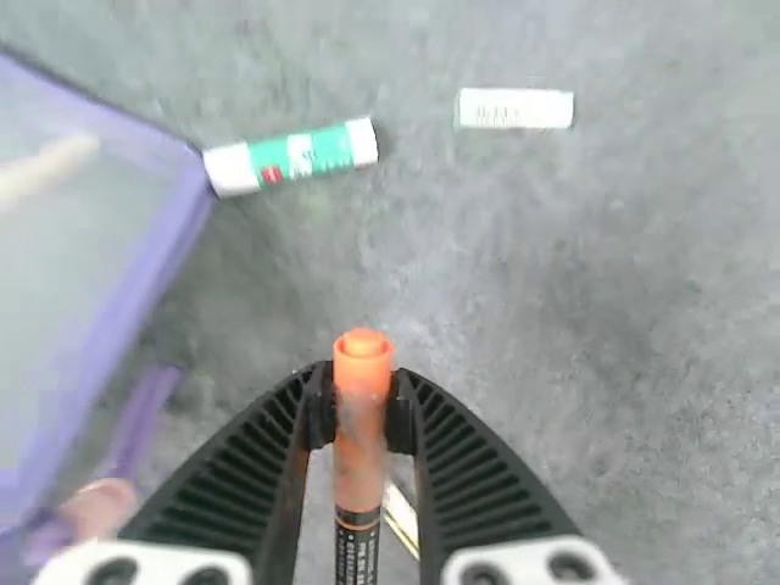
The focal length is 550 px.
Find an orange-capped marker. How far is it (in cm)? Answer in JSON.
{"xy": [360, 489], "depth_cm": 13.5}
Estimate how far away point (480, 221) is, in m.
0.303
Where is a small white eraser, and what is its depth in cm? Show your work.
Location: (514, 109)
Edges: (455, 109), (574, 109)
Span in the image = 574 − 455 = 119 px
Physical span ≈ 6.9 cm
Depth = focal length × physical span / span in the image = 550 × 6.9 / 119 = 31.9 cm
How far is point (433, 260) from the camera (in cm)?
29.9
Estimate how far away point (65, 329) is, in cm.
26.9
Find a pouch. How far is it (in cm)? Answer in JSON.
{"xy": [73, 269], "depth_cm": 27.3}
